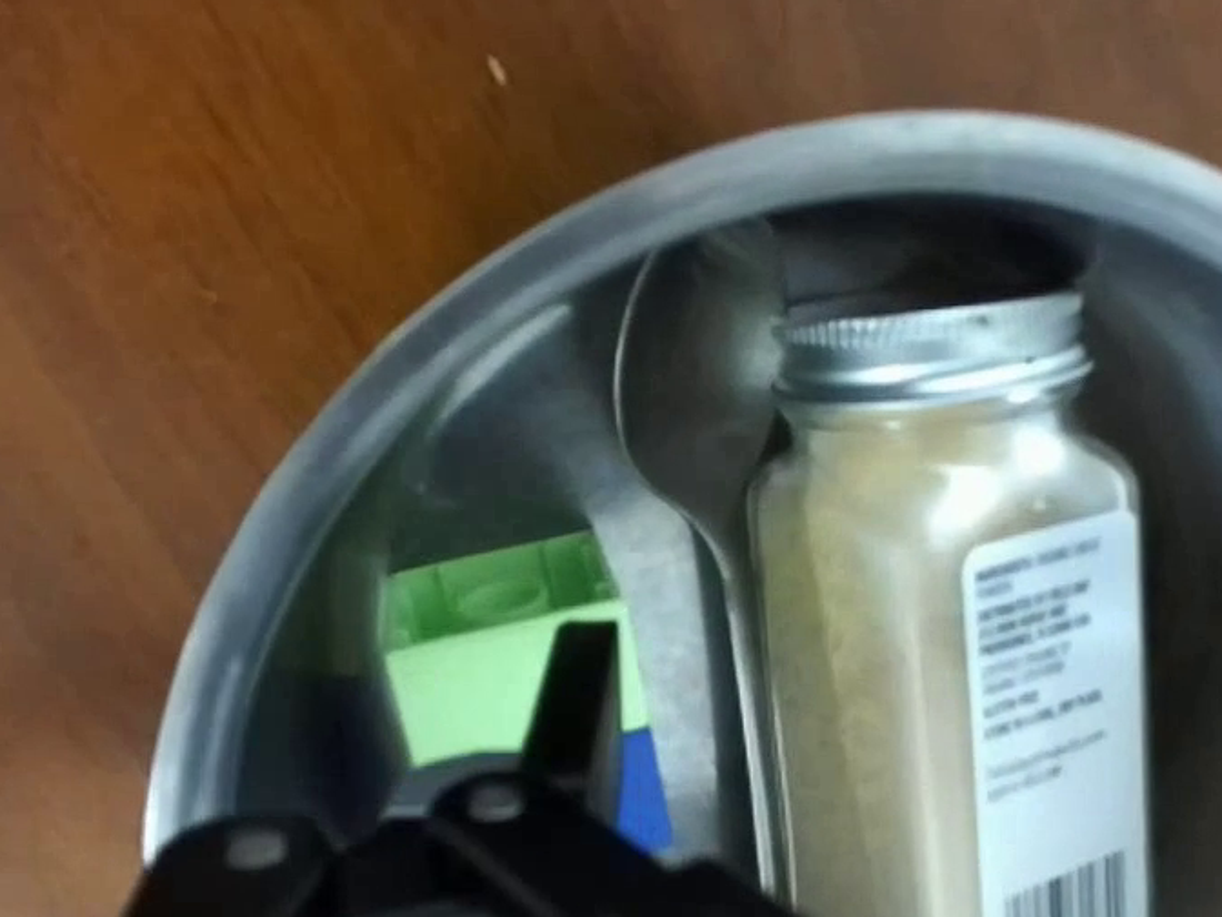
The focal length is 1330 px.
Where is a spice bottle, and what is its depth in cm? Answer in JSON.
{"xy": [939, 506], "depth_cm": 16.7}
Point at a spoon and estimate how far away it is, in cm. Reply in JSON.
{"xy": [697, 452], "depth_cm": 19.4}
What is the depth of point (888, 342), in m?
0.166
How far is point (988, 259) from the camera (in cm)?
18.1
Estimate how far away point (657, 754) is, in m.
0.220
